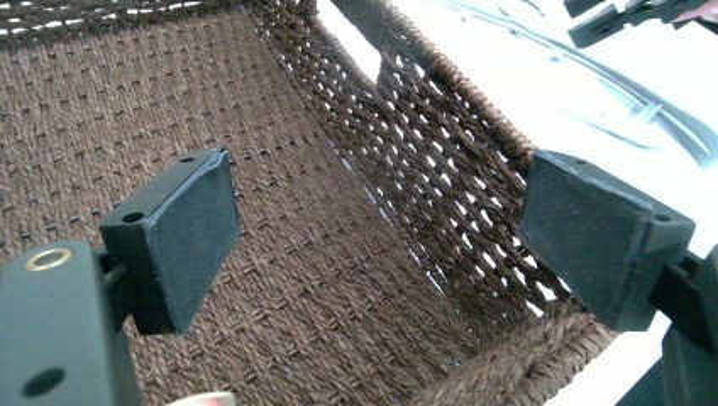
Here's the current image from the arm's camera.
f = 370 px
**Question:** ok so pixel (x=551, y=156) and pixel (x=24, y=44), which one is further away from the camera in this shot
Tell me briefly.
**Answer:** Farther: pixel (x=24, y=44)

**Question:** I want to know how far pixel (x=26, y=234) is from pixel (x=551, y=156). I need it in centimetres. Tell me briefly.
**Answer:** approx 26.0 centimeters

**Question:** Straight-line distance, pixel (x=473, y=107) to pixel (x=505, y=323) in centimetres? Tell me briefly.
**Answer:** My estimate is 10.9 centimeters.

**Question:** I need to know: is pixel (x=473, y=107) nearer the camera than pixel (x=26, y=234) is?
**Answer:** Yes

**Question:** the depth at pixel (x=574, y=95) in centimetres? Tell me briefly.
**Answer:** Pixel (x=574, y=95) sits about 36.6 centimeters away.

